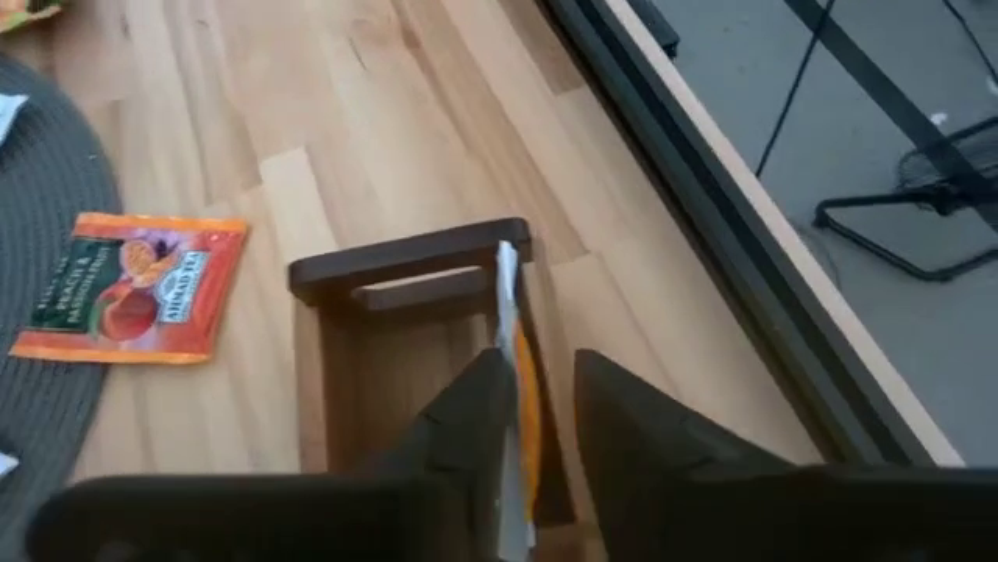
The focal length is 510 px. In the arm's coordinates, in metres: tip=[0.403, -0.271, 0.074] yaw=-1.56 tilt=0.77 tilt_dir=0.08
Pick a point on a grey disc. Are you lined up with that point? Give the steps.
Grey disc: at (56, 178)
Going straight down, the gripper lands at: (537, 423)
Offset right in the image ≈ -0.220 m
Offset up in the image ≈ 0.111 m
Image right, in the arm's axes = (cos(yaw), sin(yaw)) = (cos(-1.56), sin(-1.56)) = (0.011, -1.000)
Image up, in the arm's axes = (-sin(yaw), cos(yaw)) = (1.000, 0.011)
Move = offset right × image right + offset up × image up = -0.220 × (0.011, -1.000) + 0.111 × (1.000, 0.011) = (0.109, 0.221) m
Target = tip + move = (0.403, -0.271) + (0.109, 0.221) = (0.512, -0.050) m
Length of the move = √(0.109² + 0.221²) = 0.246 m
Lined up (within 0.02 m)? 0.246 ≥ 0.02, so no
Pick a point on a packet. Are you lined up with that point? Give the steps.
Packet: at (130, 303)
Going straight down, the gripper lands at: (537, 423)
Offset right in the image ≈ -0.165 m
Offset up in the image ≈ 0.047 m
Image right, in the arm's axes = (cos(yaw), sin(yaw)) = (cos(-1.56), sin(-1.56)) = (0.011, -1.000)
Image up, in the arm's axes = (-sin(yaw), cos(yaw)) = (1.000, 0.011)
Move = offset right × image right + offset up × image up = -0.165 × (0.011, -1.000) + 0.047 × (1.000, 0.011) = (0.045, 0.166) m
Target = tip + move = (0.403, -0.271) + (0.045, 0.166) = (0.448, -0.105) m
Length of the move = √(0.045² + 0.166²) = 0.172 m
Lined up (within 0.02 m)? 0.172 ≥ 0.02, so no
